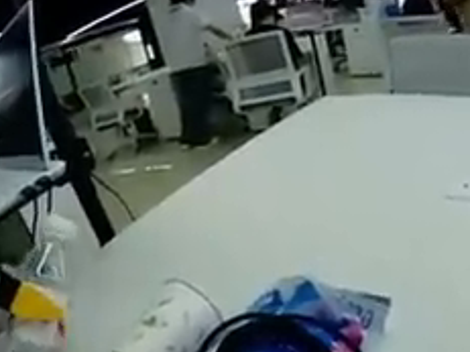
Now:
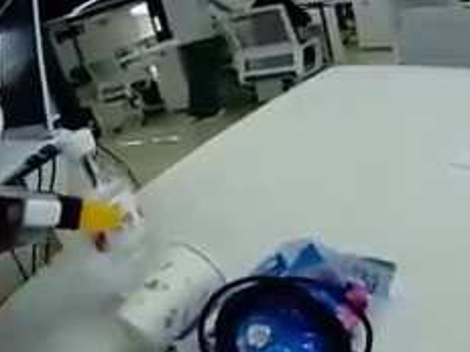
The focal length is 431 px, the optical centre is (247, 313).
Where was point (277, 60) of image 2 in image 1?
[272, 87]
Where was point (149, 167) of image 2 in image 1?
[142, 198]
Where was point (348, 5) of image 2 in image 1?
[339, 32]
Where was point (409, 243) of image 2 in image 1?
[404, 273]
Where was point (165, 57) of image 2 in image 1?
[158, 86]
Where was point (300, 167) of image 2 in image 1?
[293, 200]
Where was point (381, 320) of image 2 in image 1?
out of view
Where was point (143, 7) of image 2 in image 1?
[136, 34]
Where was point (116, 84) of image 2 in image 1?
[110, 112]
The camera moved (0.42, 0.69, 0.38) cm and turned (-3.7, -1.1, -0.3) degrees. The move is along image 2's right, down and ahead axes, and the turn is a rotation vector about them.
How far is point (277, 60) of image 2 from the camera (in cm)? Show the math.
Same point in image 1: (272, 87)
Lens distortion: too large to triangulate
Depth by eye ≈ 264.3 cm
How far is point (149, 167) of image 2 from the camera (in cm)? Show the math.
Same point in image 1: (142, 198)
Lens distortion: too large to triangulate
Depth by eye ≈ 300.1 cm
